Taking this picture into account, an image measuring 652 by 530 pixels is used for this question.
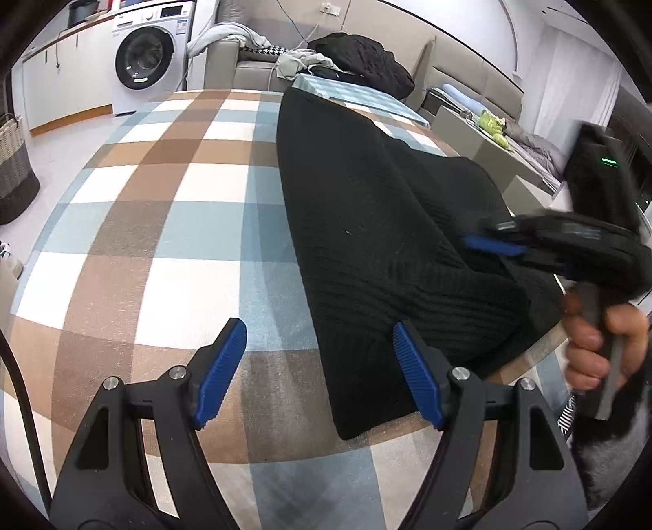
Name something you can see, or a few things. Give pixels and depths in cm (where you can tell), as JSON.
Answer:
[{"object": "woven basket", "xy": [14, 171]}, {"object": "checked tablecloth", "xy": [163, 204], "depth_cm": 20.2}, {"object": "washing machine", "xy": [147, 61]}, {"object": "black knit garment", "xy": [367, 224], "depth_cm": 17.6}]

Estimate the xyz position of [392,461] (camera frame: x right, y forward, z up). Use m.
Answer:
(0.047, 0.113, -0.126)

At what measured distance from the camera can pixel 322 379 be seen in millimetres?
143

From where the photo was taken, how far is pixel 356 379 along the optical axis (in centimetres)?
11.7

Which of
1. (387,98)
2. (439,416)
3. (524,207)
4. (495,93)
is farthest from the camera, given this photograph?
(495,93)

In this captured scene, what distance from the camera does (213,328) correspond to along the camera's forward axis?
146 millimetres

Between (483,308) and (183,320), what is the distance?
7.72 inches

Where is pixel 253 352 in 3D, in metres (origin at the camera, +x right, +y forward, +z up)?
(-0.039, 0.143, -0.058)

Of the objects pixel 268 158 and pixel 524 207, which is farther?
pixel 524 207

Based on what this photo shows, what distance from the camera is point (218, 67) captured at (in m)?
1.276

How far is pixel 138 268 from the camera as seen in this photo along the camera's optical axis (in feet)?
0.509

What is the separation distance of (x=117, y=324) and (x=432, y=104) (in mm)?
3283

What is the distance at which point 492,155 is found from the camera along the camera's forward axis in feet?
2.588

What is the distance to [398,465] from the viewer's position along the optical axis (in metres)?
0.111

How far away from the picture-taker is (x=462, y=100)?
2224mm

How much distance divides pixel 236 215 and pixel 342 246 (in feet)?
0.353

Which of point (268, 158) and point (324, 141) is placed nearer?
point (324, 141)

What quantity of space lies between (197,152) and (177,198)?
95 mm
